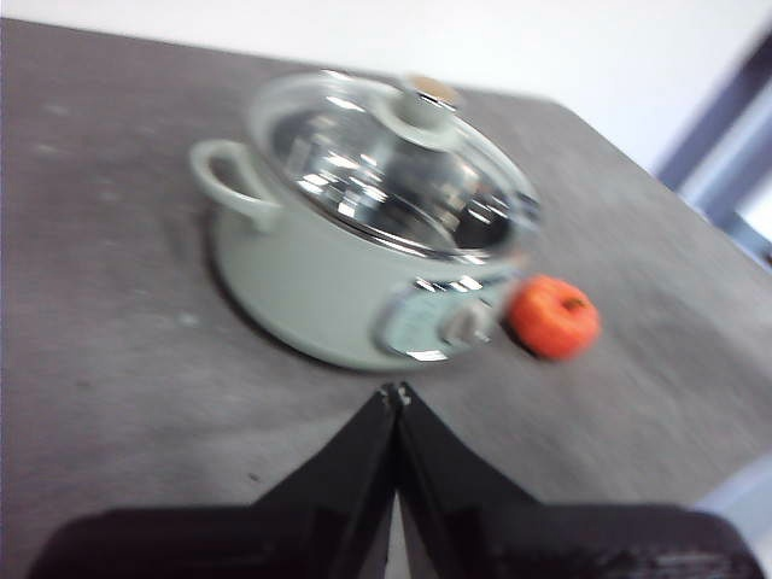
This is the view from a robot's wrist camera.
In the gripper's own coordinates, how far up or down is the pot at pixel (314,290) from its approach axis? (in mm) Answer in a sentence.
The up/down offset of the pot at pixel (314,290) from the tool axis, in the end effector's frame, is 55 millimeters down.
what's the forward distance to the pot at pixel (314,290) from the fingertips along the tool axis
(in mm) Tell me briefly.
224 millimeters forward.
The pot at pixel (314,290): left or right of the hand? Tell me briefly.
The pot at pixel (314,290)? left.
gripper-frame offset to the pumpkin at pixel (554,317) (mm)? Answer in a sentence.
Move 147 millimeters to the right, 128 millimeters down and 348 millimeters forward.
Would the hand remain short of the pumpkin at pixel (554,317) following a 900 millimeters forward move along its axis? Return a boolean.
False
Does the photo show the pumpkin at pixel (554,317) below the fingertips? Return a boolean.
False.
